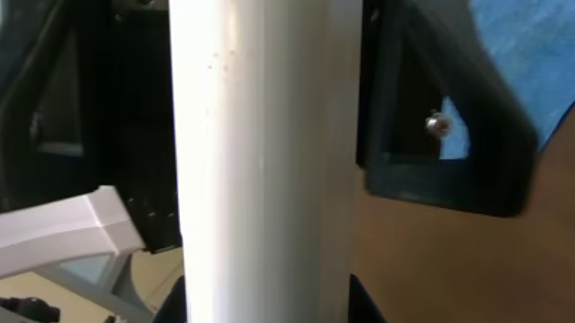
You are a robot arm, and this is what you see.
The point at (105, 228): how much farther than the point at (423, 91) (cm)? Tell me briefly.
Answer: I'd say 11.9 centimetres.
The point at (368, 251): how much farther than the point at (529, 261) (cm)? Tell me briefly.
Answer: I'd say 18.0 centimetres.
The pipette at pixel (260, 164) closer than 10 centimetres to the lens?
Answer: Yep.
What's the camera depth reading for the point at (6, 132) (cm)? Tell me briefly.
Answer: Roughly 7.8 centimetres from the viewpoint.
